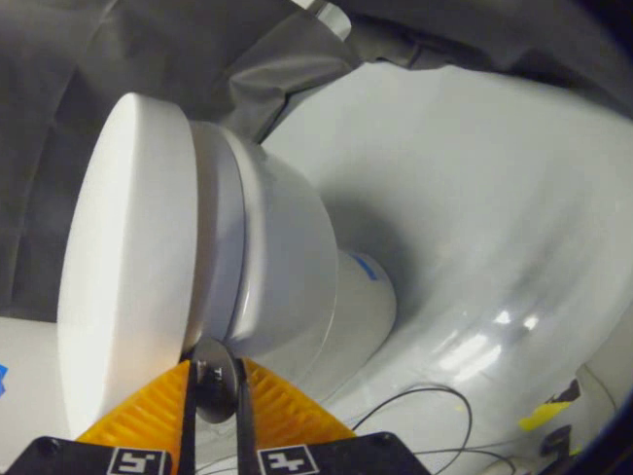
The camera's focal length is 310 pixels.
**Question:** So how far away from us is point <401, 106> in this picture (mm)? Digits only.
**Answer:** 549

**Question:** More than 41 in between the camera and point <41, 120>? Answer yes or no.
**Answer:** no

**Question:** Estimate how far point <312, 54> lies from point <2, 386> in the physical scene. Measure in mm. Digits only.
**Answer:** 1051

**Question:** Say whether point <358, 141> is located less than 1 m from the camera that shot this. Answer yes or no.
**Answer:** yes

